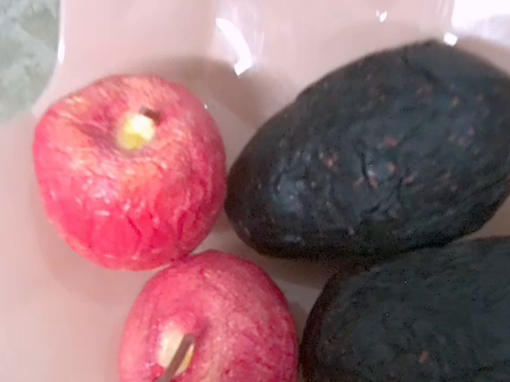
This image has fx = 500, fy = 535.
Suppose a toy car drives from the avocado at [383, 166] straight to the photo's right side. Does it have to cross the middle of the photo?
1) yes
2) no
2

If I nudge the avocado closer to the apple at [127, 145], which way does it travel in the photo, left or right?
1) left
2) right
1

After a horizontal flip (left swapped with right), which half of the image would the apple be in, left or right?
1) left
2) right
2

